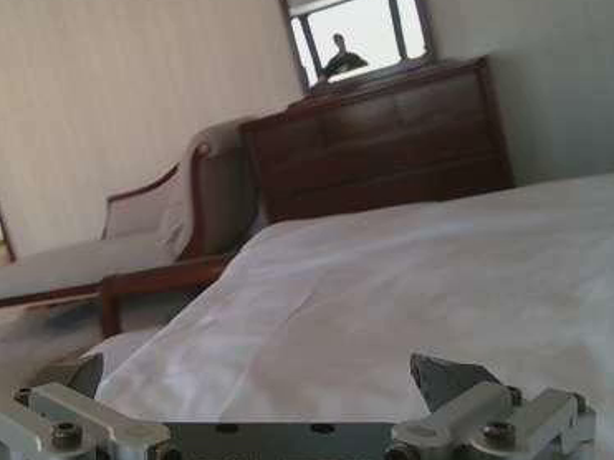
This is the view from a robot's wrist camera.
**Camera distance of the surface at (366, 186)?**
About 121.4 in.

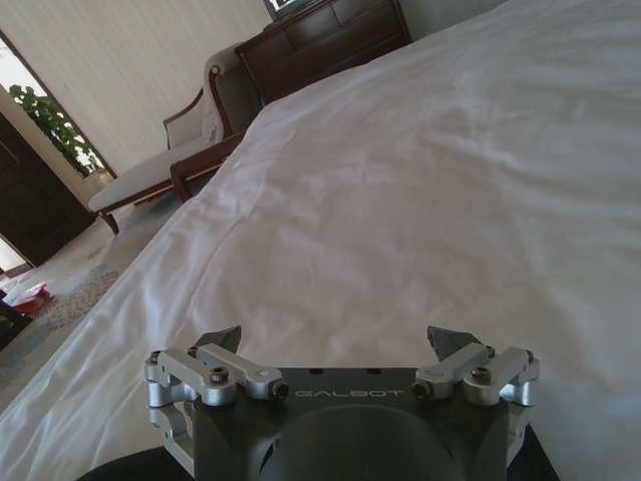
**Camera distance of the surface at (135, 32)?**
About 132.0 in.

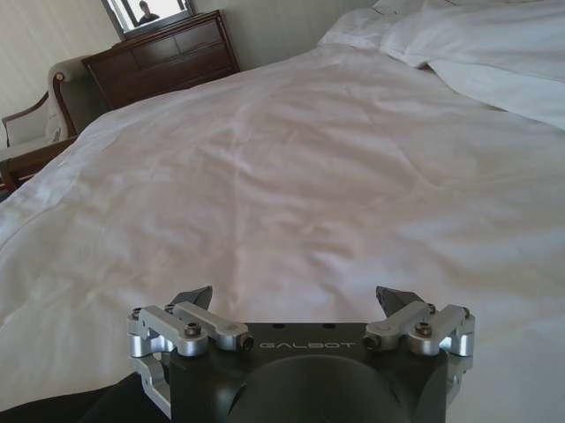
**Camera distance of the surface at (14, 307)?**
About 17.1 in.

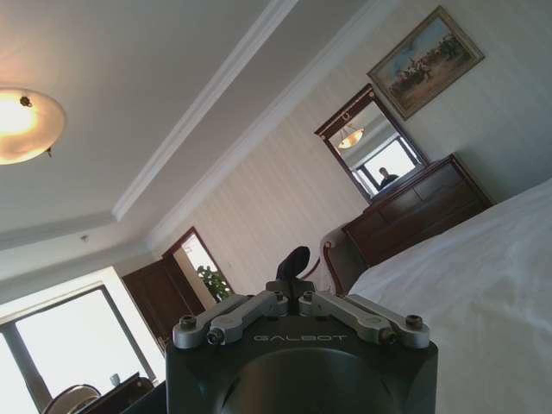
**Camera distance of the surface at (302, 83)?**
About 145.5 in.

